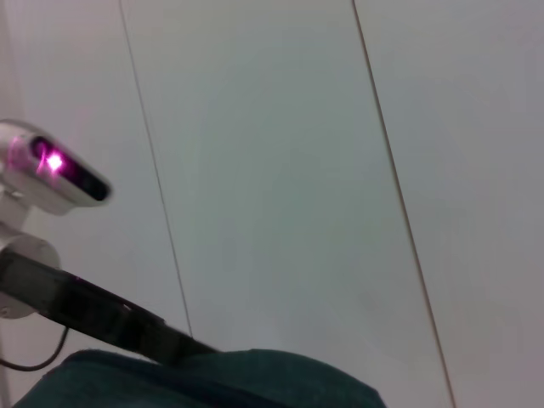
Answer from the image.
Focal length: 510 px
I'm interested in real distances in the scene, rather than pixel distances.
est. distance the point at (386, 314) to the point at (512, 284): 12.4 centimeters
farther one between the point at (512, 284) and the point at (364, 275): The point at (364, 275)
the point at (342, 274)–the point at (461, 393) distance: 15.4 centimeters
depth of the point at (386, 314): 50.4 centimeters
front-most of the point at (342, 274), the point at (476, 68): The point at (476, 68)
